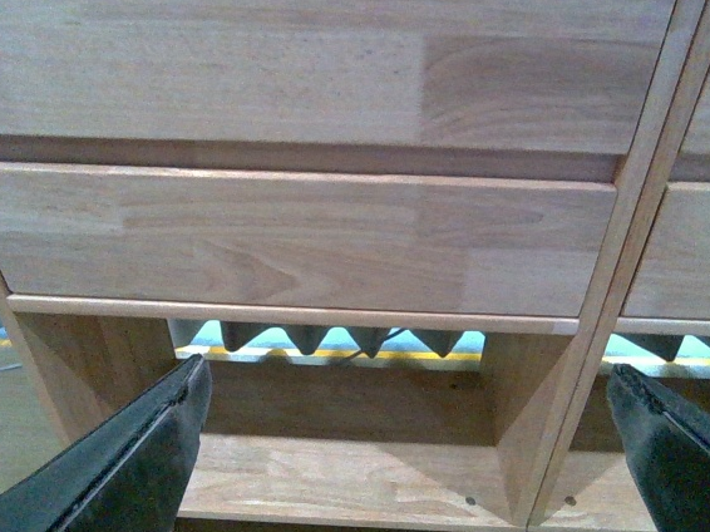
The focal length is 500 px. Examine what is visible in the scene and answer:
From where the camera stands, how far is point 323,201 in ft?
1.367

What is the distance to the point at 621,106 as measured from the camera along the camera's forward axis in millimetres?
365

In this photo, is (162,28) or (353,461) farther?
(353,461)

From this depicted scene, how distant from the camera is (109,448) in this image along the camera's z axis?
0.235ft

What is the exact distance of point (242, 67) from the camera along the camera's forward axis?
0.366 meters

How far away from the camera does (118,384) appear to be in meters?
0.683

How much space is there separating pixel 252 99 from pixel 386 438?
608 millimetres

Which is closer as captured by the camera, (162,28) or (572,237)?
(162,28)

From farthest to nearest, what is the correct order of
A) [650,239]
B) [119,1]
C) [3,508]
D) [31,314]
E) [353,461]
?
1. [353,461]
2. [31,314]
3. [650,239]
4. [119,1]
5. [3,508]

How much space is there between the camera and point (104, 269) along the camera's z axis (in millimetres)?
468

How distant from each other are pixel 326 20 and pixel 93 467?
1.112 ft

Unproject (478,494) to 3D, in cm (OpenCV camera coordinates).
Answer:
(18.0, 33.3, 71.8)

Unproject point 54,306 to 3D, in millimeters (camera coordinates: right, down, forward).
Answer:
(-294, 40, 491)

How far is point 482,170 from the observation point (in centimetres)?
39.5

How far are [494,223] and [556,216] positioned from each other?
5.1cm

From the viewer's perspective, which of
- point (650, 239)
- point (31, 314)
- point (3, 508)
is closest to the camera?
point (3, 508)

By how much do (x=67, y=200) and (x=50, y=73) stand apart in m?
0.104

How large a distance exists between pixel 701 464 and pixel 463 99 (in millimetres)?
330

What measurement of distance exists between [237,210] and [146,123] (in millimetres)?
96

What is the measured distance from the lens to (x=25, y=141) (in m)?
0.409

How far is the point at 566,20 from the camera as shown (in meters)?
0.337

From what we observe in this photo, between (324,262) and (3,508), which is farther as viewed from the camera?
(324,262)

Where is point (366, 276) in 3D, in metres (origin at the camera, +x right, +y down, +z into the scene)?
(0.011, 0.010, 0.456)
